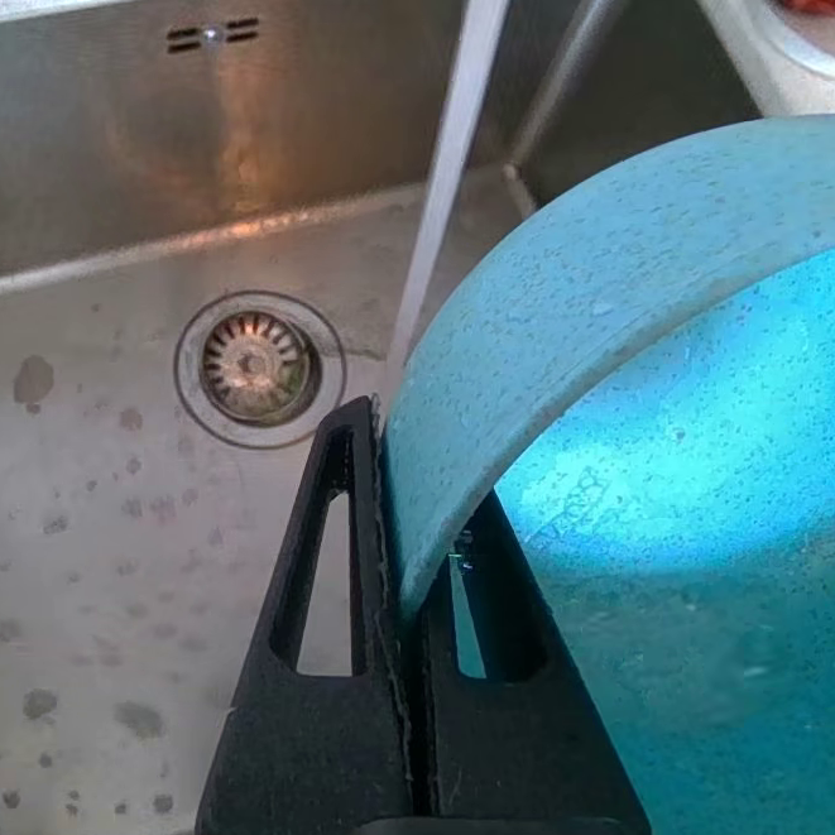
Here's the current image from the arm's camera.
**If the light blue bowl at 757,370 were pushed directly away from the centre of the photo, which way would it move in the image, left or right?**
Right

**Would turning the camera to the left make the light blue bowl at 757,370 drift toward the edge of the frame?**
Yes

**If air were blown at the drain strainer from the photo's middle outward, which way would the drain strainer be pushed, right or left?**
Left

